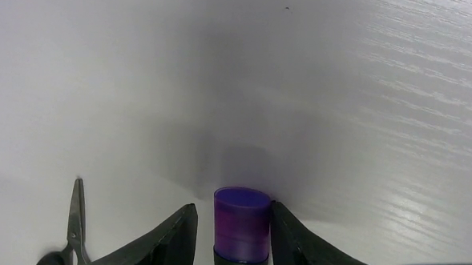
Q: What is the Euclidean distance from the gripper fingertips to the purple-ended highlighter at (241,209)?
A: 0.016 m.
